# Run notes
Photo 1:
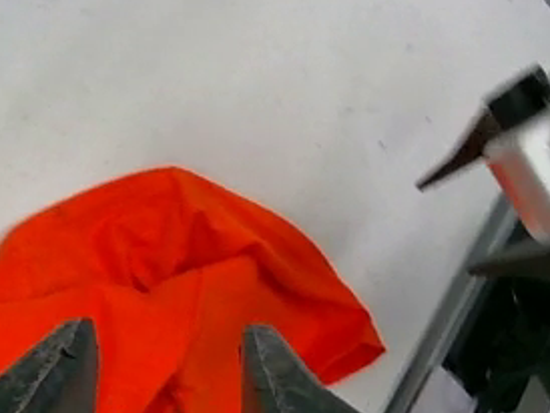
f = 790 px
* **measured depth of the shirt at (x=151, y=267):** 44.4 cm
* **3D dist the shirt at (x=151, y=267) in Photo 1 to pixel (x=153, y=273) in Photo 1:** 0.4 cm
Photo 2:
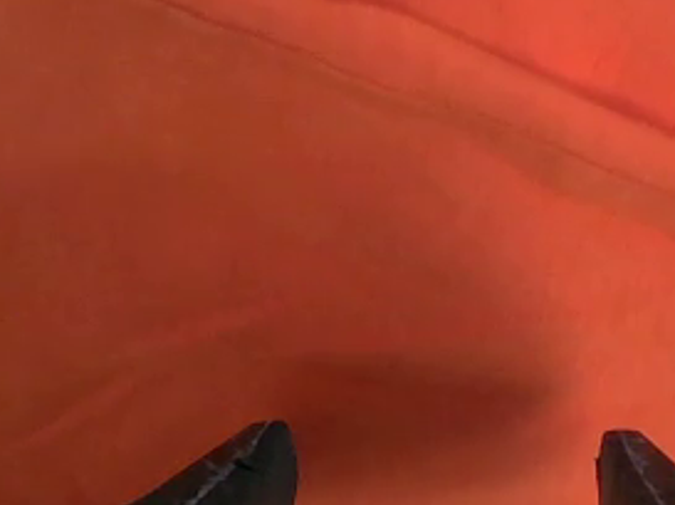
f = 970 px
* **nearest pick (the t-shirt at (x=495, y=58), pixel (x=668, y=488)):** pixel (x=668, y=488)
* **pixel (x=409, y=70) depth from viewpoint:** 14.6 cm
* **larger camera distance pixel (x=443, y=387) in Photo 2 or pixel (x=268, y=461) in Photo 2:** pixel (x=443, y=387) in Photo 2
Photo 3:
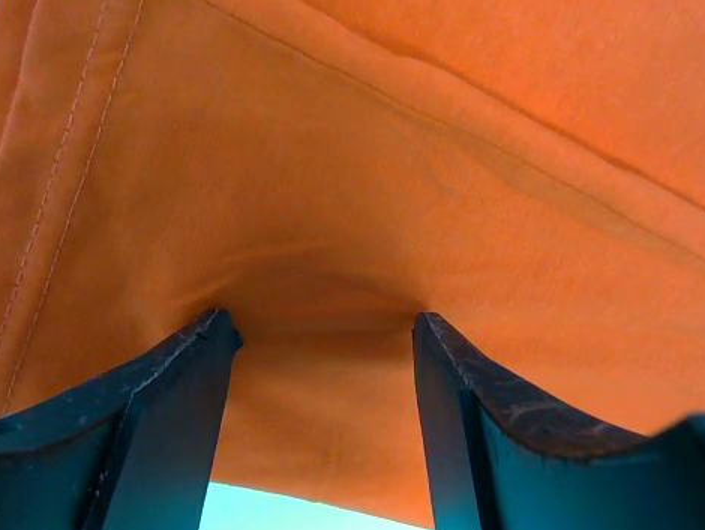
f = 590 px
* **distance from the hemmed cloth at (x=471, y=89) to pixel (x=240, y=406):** 10.0 cm
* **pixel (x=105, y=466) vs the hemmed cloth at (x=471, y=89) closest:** pixel (x=105, y=466)
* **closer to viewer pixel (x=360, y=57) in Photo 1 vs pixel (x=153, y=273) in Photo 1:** pixel (x=153, y=273) in Photo 1
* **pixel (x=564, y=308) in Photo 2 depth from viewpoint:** 16.1 cm
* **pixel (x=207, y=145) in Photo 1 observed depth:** 49.7 cm
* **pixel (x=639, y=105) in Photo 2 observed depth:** 15.3 cm
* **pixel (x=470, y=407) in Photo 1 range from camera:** 57.4 cm
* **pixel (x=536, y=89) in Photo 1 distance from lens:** 36.8 cm
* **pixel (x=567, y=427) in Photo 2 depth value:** 16.8 cm
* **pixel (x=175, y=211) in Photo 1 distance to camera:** 45.0 cm
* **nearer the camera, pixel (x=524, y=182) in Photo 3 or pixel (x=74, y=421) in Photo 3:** pixel (x=74, y=421) in Photo 3
